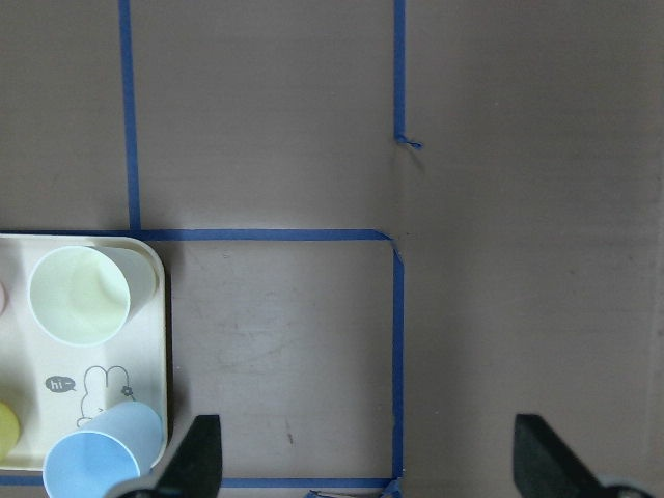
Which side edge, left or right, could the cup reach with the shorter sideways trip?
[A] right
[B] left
B
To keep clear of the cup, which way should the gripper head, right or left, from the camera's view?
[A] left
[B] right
B
